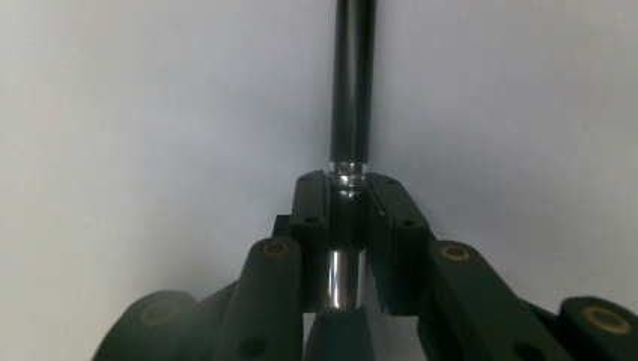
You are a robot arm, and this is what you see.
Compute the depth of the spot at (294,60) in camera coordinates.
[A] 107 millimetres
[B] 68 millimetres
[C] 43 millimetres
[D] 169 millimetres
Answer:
A
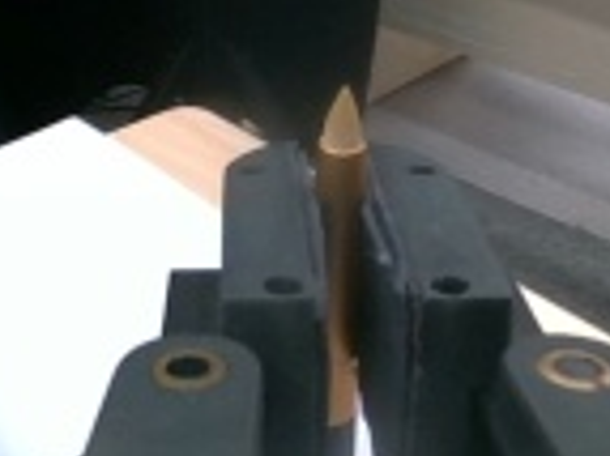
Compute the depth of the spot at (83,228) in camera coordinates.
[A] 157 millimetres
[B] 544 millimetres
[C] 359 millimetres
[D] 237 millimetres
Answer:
B
